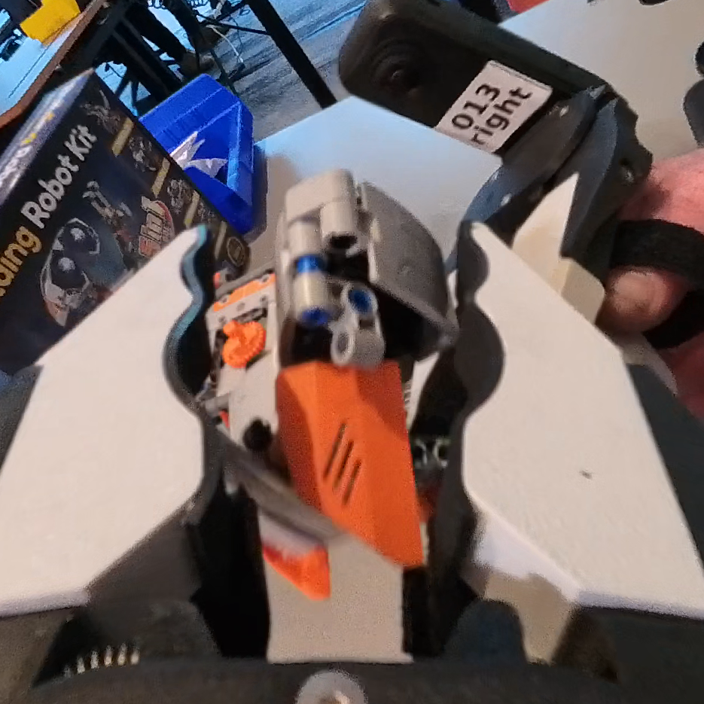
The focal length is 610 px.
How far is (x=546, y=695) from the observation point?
0.177 feet

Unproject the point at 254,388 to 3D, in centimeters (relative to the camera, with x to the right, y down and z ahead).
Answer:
(-2.3, 0.7, 14.0)

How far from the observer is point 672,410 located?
0.085 metres

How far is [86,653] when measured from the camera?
2.63 inches

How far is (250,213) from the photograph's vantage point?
0.624m

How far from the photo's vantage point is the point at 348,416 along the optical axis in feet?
0.366

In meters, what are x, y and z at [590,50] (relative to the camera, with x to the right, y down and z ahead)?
(0.204, -0.263, 0.502)

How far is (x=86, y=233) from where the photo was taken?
1.429 feet

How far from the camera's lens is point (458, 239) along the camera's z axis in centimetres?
12.6

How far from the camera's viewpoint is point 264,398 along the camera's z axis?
0.135m

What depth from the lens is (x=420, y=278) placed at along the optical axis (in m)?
0.112
